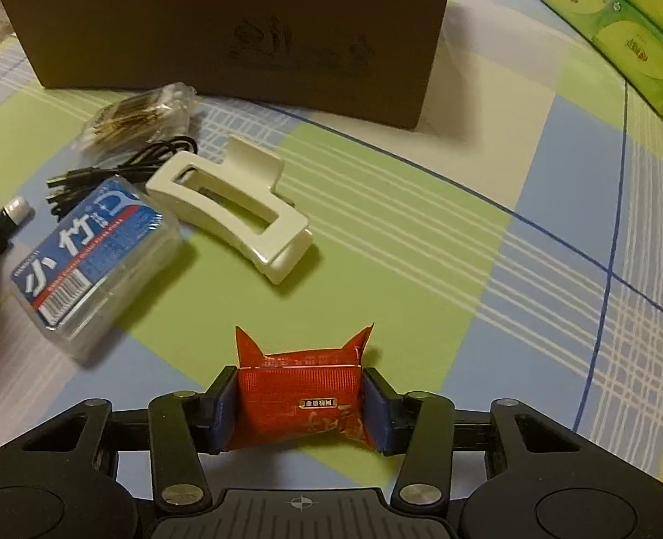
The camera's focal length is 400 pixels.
The photo places the surface at <433, 353> at a depth of 18 centimeters.
distance from the surface at <327, 164> to the surface at <395, 315> is roughly 10 centimeters
The surface at <129, 8> and the surface at <157, 98> are 7 centimeters apart.
Comparing how far the surface at <157, 98> and the surface at <164, 249> are from the camera, the farther is the surface at <157, 98>.
